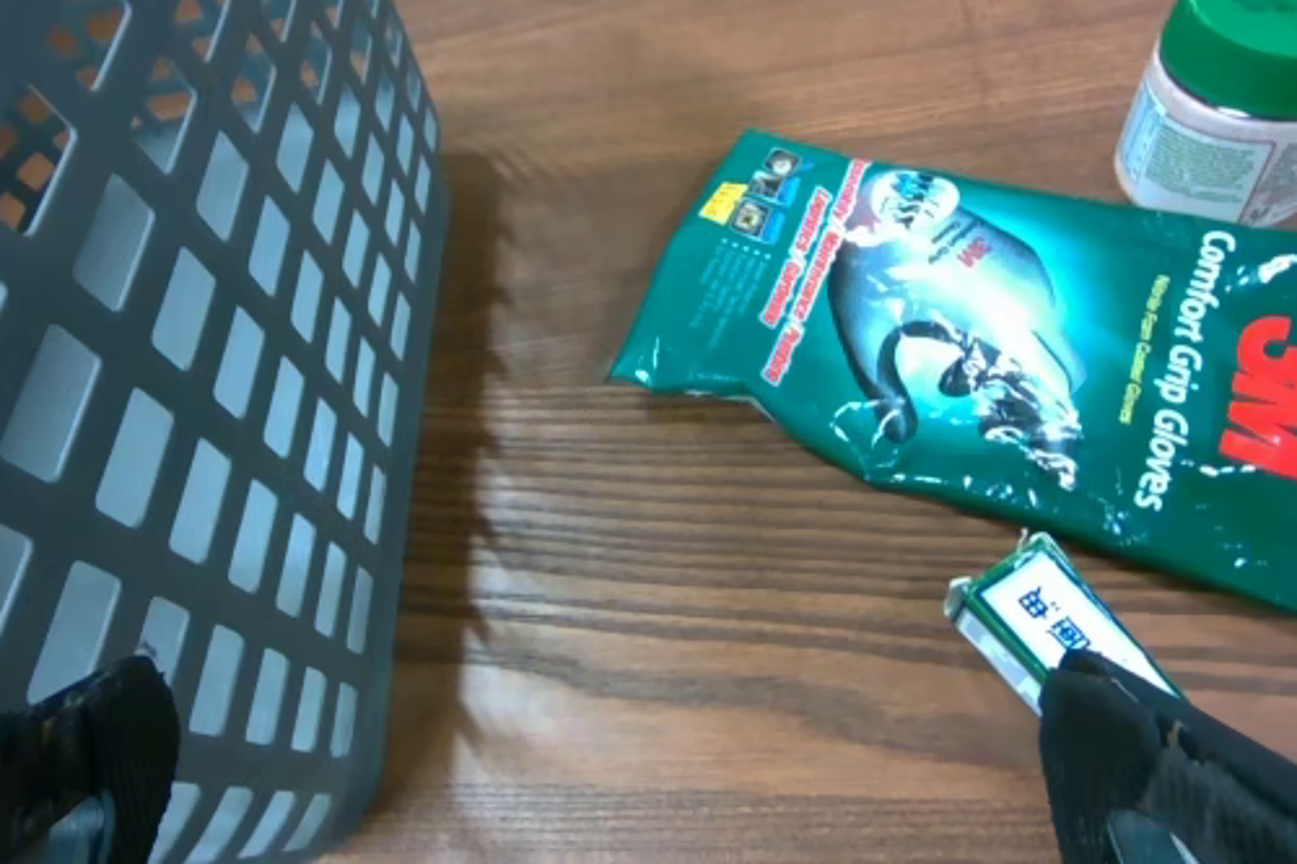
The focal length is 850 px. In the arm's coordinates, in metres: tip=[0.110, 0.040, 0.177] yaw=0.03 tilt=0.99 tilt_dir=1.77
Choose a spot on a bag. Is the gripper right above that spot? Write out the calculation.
Bag: pixel (1137, 377)
Spot straight below the gripper: (763, 813)
Offset right in the picture ≈ 0.135 m
Offset up in the picture ≈ 0.126 m
Picture right, in the arm's axes = (cos(yaw), sin(yaw)) = (cos(0.03), sin(0.03)) = (1.000, 0.030)
Picture up, in the arm's axes = (-sin(yaw), cos(yaw)) = (-0.030, 1.000)
Move = offset right × picture right + offset up × picture up = 0.135 × (1.000, 0.030) + 0.126 × (-0.030, 1.000) = (0.131, 0.130) m
Target = tip + move = (0.110, 0.040) + (0.131, 0.130) = (0.241, 0.170) m
Length of the move = √(0.131² + 0.130²) = 0.185 m
Lined up (within 0.02 m)? 0.185 ≥ 0.02, so no
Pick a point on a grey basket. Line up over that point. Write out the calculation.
Grey basket: pixel (128, 68)
Spot straight below the gripper: (763, 813)
Offset right in the picture ≈ -0.099 m
Offset up in the picture ≈ 0.124 m
Picture right, in the arm's axes = (cos(yaw), sin(yaw)) = (cos(0.03), sin(0.03)) = (1.000, 0.030)
Picture up, in the arm's axes = (-sin(yaw), cos(yaw)) = (-0.030, 1.000)
Move = offset right × picture right + offset up × picture up = -0.099 × (1.000, 0.030) + 0.124 × (-0.030, 1.000) = (-0.103, 0.121) m
Target = tip + move = (0.110, 0.040) + (-0.103, 0.121) = (0.007, 0.161) m
Length of the move = √((-0.103)² + 0.121²) = 0.159 m
Lined up before moving (within 0.02 m)? 0.159 ≥ 0.02, so no
